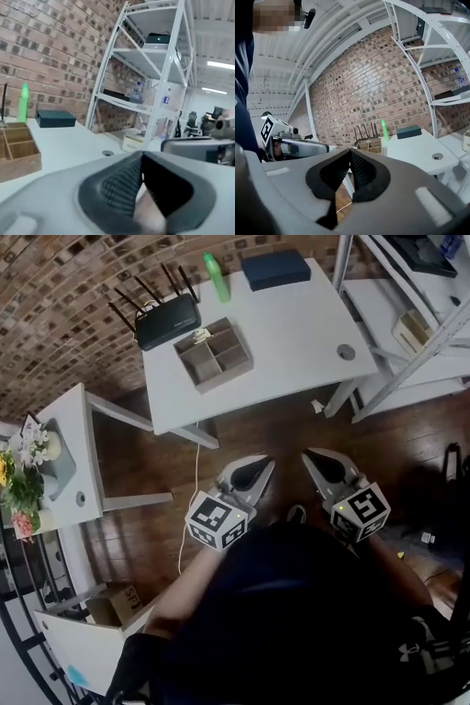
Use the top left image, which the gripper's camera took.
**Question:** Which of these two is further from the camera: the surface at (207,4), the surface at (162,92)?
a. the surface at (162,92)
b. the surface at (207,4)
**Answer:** b

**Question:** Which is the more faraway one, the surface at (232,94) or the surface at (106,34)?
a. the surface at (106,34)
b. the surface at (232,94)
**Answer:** b

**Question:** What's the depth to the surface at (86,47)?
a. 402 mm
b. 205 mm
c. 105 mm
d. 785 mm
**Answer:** d

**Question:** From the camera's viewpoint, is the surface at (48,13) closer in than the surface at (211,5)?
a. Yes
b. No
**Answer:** a

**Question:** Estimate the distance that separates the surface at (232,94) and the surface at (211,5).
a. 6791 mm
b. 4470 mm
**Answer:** b

